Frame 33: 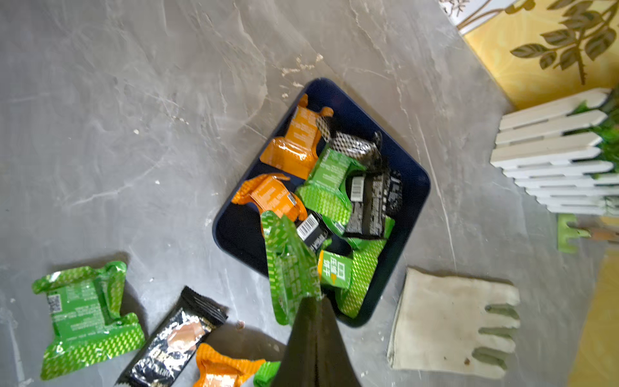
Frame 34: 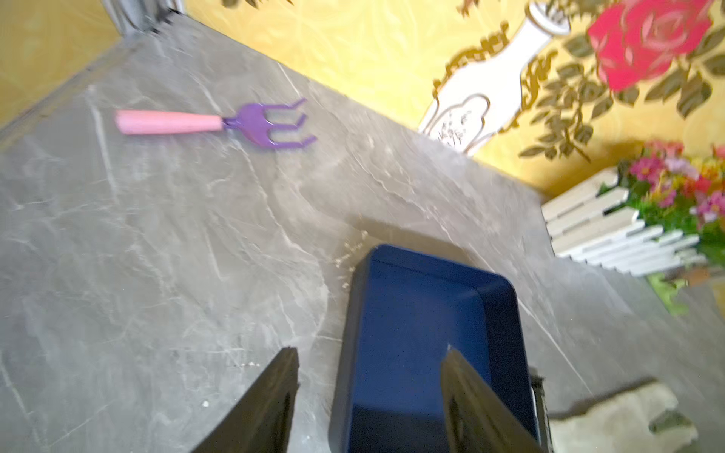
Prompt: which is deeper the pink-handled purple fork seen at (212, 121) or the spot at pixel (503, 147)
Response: The spot at pixel (503, 147).

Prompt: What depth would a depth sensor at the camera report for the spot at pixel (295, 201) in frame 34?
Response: Roughly 32.3cm.

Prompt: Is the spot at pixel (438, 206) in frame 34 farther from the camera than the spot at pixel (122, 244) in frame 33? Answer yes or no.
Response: Yes.

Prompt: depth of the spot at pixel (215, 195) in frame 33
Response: Roughly 23.5cm.

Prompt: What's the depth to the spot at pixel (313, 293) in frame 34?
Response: Roughly 28.1cm.

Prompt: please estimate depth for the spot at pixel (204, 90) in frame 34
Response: Roughly 35.3cm.

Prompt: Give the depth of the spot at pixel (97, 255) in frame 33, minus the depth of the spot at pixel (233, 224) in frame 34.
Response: -8.6cm.

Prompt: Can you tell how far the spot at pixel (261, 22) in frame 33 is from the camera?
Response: Roughly 25.6cm.

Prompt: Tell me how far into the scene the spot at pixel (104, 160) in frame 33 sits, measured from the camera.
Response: Roughly 20.5cm.

